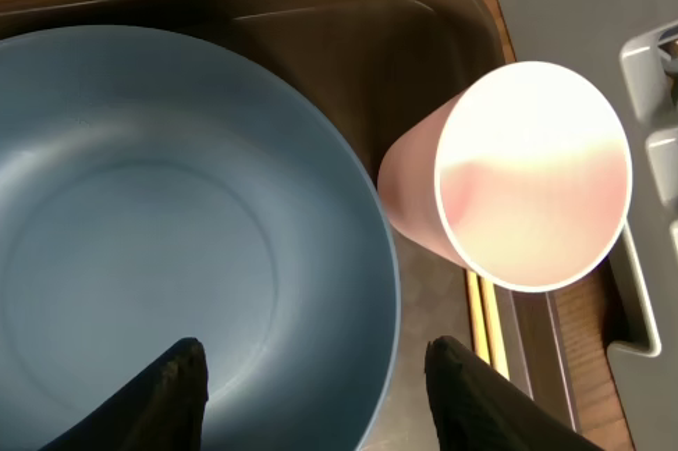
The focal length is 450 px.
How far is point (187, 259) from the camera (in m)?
0.204
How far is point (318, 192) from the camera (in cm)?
19.0
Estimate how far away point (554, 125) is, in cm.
16.7
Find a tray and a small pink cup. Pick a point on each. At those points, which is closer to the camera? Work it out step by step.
Tray: at (372, 31), depth ~ 22.5 cm
Small pink cup: at (504, 184), depth ~ 20.4 cm
Compare the depths: 20.4 < 22.5
Answer: small pink cup
